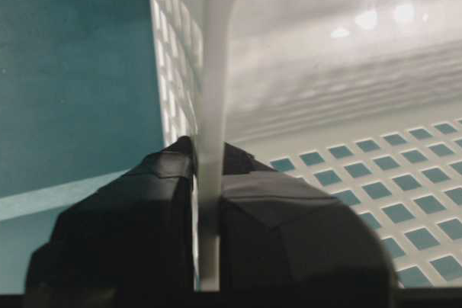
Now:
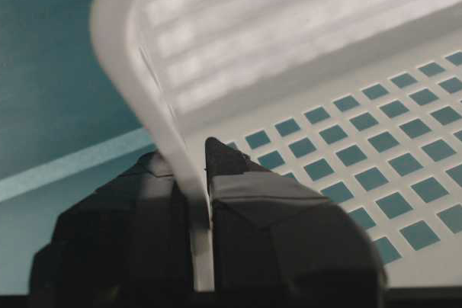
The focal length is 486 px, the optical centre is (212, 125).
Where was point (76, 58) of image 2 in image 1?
[112, 72]
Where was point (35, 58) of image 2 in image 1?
[64, 63]
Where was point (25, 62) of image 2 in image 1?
[51, 66]
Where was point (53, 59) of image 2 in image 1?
[85, 68]
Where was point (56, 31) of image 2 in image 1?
[97, 37]
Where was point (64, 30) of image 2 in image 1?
[106, 37]
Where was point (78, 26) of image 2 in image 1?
[123, 36]
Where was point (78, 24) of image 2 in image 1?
[125, 35]
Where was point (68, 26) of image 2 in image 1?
[113, 34]
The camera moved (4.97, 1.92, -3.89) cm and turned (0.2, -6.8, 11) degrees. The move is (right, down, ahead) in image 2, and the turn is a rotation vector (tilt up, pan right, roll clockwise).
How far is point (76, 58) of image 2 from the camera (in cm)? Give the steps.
Same point in image 1: (112, 72)
Lens distortion: small
With the camera's turn undone = (112, 72) rotated by (-0.2, 6.8, -11) degrees = (163, 89)
Parallax in x = 163 - 76 = 87 px
Pixels from centre = 163 - 212 = -49 px
Depth = (focal length * move right - pixels from centre * move ahead) / parallax = (486 * 4.97 - (-49) * (-3.89)) / 87 = (2415.42 - 190.61) / 87 = 2224.81 / 87 = 25.6 cm
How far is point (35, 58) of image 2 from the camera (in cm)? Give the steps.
Same point in image 1: (64, 63)
Lens distortion: small
With the camera's turn undone = (64, 63) rotated by (-0.2, 6.8, -11) degrees = (116, 90)
Parallax in x = 116 - 35 = 81 px
Pixels from centre = 116 - 212 = -96 px
Depth = (focal length * move right - pixels from centre * move ahead) / parallax = (486 * 4.97 - (-96) * (-3.89)) / 81 = (2415.42 - 373.44) / 81 = 2041.98 / 81 = 25.2 cm
